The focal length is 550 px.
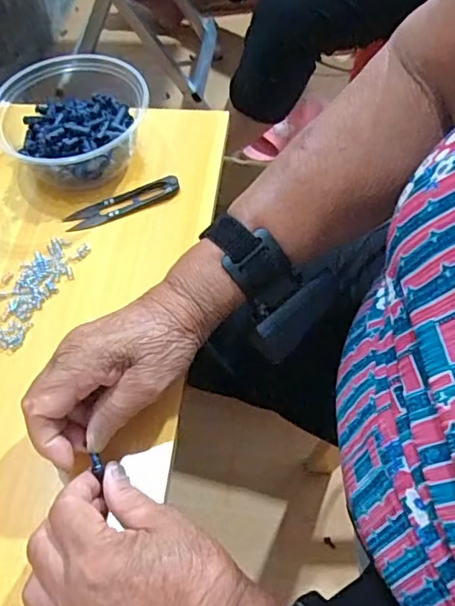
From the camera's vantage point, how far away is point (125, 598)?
27.2cm

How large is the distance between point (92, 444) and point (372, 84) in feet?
0.905

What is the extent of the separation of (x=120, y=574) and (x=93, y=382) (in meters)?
0.103

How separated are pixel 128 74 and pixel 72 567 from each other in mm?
404

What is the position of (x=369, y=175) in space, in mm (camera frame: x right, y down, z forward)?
(85, -78, 343)

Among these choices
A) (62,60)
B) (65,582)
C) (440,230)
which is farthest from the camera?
(62,60)

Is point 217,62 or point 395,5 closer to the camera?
point 395,5

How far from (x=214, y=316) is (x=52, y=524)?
0.154 meters

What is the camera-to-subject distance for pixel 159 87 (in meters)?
1.341

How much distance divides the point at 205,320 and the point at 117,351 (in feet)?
0.201

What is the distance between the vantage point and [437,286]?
0.796ft

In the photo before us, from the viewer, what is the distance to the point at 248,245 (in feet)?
1.140

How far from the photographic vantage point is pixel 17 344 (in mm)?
407

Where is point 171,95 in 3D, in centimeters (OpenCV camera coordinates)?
(-13.7, -49.3, 129.8)

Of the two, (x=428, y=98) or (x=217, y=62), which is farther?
(x=217, y=62)

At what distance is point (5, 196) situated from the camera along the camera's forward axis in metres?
0.483

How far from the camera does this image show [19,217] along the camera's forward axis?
47.2 cm

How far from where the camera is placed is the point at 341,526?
0.828m

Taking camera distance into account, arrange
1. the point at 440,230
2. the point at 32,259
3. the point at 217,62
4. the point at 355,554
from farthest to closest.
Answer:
the point at 217,62
the point at 355,554
the point at 32,259
the point at 440,230

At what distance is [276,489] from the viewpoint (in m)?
0.853

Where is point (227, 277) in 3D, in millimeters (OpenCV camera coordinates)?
(-1, -16, 349)

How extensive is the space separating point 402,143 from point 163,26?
1.311 metres
